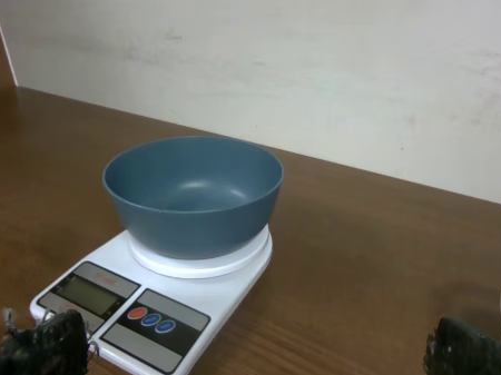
In the real scene, the scale at pixel (156, 302) and the bowl at pixel (193, 185) are separated by 15.8 centimeters, point to point.
The true width of the bowl at pixel (193, 185) is 13.3 centimeters.
Depth comparison of the scale at pixel (156, 302) and the bowl at pixel (193, 185): the farther is the bowl.
